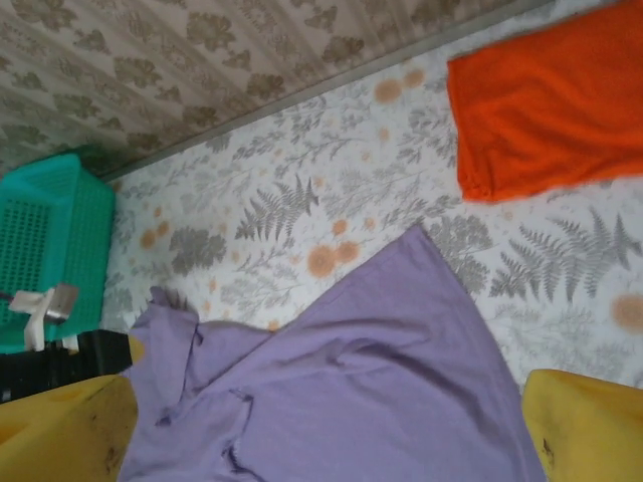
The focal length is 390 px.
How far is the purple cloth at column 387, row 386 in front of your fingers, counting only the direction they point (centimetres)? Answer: That'd be 29.6 centimetres.
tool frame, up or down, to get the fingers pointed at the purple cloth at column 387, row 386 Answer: Go down.
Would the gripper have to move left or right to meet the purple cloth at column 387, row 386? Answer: Confirmed: right.
